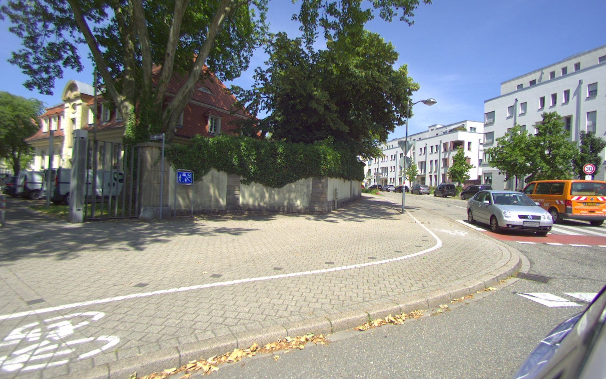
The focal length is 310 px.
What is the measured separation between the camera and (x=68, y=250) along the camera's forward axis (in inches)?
245

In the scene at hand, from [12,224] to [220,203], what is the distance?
6884mm

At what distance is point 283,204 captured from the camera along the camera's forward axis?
14.7 metres

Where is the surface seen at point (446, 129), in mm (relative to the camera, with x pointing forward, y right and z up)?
(63439, 29928, 10889)

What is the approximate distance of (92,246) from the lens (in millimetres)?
6715

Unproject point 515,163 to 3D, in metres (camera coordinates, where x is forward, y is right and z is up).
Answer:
(26.55, 18.33, 1.86)

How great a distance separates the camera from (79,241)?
720 centimetres

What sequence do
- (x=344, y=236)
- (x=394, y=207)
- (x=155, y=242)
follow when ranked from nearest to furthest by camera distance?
(x=155, y=242), (x=344, y=236), (x=394, y=207)

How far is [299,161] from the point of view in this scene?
14.4 m

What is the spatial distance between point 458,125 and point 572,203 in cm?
5199

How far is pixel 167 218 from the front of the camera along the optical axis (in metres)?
12.1

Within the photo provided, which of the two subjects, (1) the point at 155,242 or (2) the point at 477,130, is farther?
(2) the point at 477,130

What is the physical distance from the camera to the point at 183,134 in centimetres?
2456

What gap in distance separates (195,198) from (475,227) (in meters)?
11.3

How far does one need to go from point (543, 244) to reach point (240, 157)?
36.9 ft

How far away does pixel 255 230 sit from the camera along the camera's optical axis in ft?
31.2

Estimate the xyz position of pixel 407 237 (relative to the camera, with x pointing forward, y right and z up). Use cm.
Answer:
(895, 310, -141)

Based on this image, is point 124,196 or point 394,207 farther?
point 394,207

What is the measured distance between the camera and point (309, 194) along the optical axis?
1455 cm

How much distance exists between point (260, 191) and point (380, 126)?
8.19 m

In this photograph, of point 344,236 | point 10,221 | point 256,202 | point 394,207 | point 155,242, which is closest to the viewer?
point 155,242

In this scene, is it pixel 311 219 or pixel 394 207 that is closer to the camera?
pixel 311 219

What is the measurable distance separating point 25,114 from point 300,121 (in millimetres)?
48684
